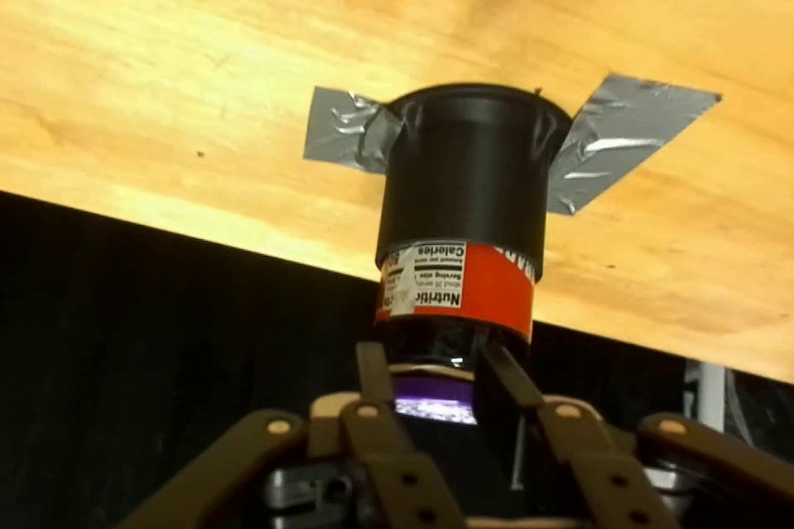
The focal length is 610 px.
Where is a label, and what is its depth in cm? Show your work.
Pixel: (501, 285)
Opposite edges: (382, 275), (533, 297)
Span in pixels = √((533 − 382)² + (297 − 275)²) = 153 px
Physical span ≈ 6.7 cm
Distance = focal length × physical span / span in pixels = 610 × 6.7 / 153 = 26.7 cm
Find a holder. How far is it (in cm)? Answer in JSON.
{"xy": [468, 190], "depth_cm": 26.6}
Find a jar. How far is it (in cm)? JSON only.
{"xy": [451, 331], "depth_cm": 25.3}
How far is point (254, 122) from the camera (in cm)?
32.0
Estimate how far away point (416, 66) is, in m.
0.259
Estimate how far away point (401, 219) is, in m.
0.277
